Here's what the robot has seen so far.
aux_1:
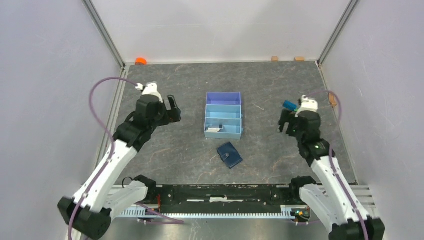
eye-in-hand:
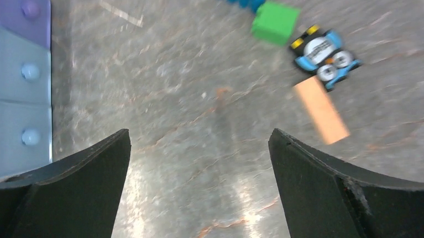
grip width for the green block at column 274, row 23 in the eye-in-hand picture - 5 centimeters
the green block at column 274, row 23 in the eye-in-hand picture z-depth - 27 centimeters
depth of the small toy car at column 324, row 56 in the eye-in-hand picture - 28 centimeters
